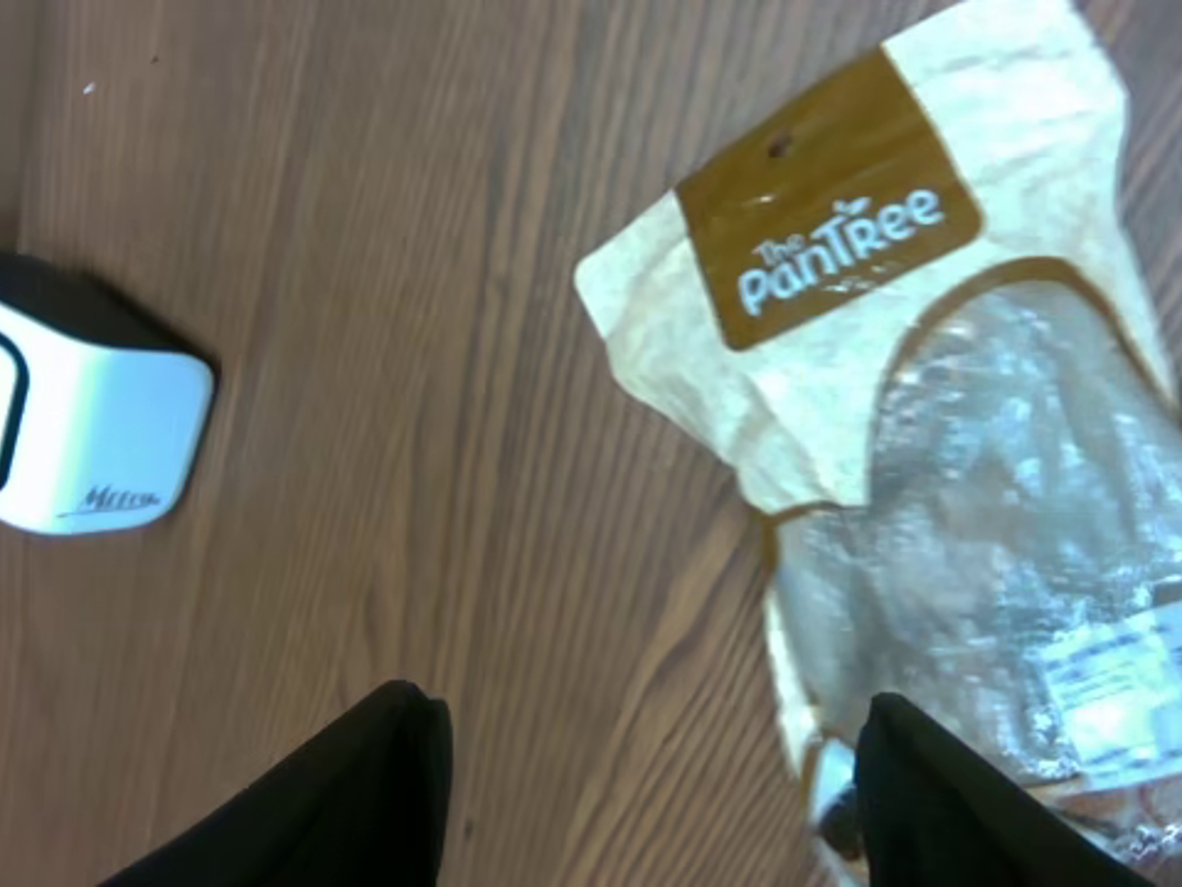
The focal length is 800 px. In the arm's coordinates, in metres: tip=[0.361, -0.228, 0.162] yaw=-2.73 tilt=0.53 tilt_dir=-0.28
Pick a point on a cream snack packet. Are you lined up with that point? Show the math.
Cream snack packet: pixel (870, 304)
Going straight down, the gripper lands at: (842, 522)
Error right in the picture ≈ 0.006 m
Error up in the picture ≈ 0.056 m
Picture right, in the arm's axes = (cos(yaw), sin(yaw)) = (cos(-2.73), sin(-2.73)) = (-0.916, -0.400)
Picture up, in the arm's axes = (-sin(yaw), cos(yaw)) = (0.400, -0.916)
Move = error right × picture right + error up × picture up = 0.006 × (-0.916, -0.400) + 0.056 × (0.400, -0.916) = (0.017, -0.054) m
Goal = tip + move = (0.361, -0.228) + (0.017, -0.054) = (0.378, -0.282) m
Length of the move = √(0.017² + (-0.054)²) = 0.057 m
Lined up (within 0.02 m)? 0.057 ≥ 0.02, so no
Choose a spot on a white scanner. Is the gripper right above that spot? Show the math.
White scanner: pixel (33, 395)
Going straight down, the gripper lands at: (842, 522)
Error right in the picture ≈ -0.301 m
Error up in the picture ≈ 0.025 m
Picture right, in the arm's axes = (cos(yaw), sin(yaw)) = (cos(-2.73), sin(-2.73)) = (-0.916, -0.400)
Picture up, in the arm's axes = (-sin(yaw), cos(yaw)) = (0.400, -0.916)
Move = error right × picture right + error up × picture up = -0.301 × (-0.916, -0.400) + 0.025 × (0.400, -0.916) = (0.286, 0.098) m
Goal = tip + move = (0.361, -0.228) + (0.286, 0.098) = (0.647, -0.130) m
Length of the move = √(0.286² + 0.098²) = 0.302 m
Lined up (within 0.02 m)? 0.302 ≥ 0.02, so no
